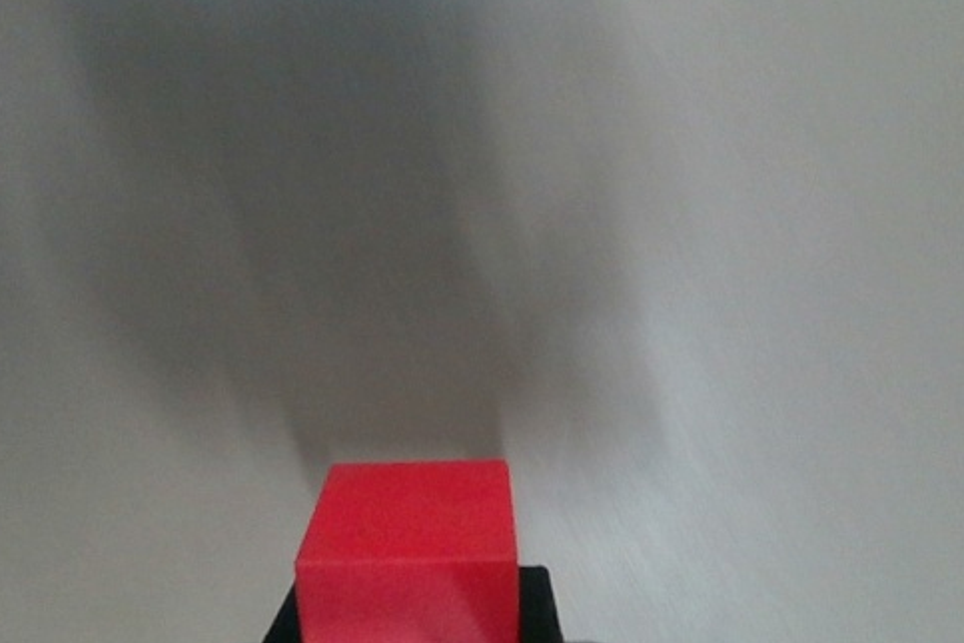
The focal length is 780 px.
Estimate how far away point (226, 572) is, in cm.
20.0
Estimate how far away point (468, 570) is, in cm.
11.9
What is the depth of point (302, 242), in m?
0.189
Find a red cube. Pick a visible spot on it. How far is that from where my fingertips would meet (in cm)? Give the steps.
Where the fingertips would meet: at (423, 608), depth ~ 16.4 cm
Red cube: at (412, 614), depth ~ 11.9 cm
Forward = object depth - fingertip depth = 11.9 - 16.4 = -4.5 cm
Right of the fingertips ~ 0.1 cm
Down from the fingertips ~ -1.5 cm
Distance = sqrt(forward**2 + right**2 + down**2) = sqrt((-4.5)**2 + 0.1**2 + (-1.5)**2) = 4.7 cm
